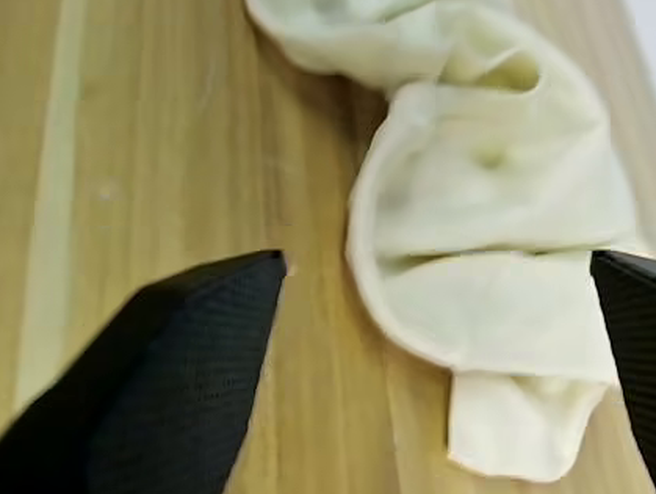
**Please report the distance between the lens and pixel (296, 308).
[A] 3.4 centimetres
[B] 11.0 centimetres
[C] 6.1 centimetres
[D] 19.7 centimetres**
[D]

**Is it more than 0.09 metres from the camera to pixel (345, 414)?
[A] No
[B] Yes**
[B]

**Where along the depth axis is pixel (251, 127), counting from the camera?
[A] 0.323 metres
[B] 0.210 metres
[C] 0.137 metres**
[B]

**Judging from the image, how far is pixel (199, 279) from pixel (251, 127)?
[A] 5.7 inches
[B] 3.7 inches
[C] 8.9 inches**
[A]

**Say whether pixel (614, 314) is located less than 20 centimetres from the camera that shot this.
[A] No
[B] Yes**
[B]

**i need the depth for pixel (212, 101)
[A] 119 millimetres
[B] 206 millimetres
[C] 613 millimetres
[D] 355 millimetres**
[B]

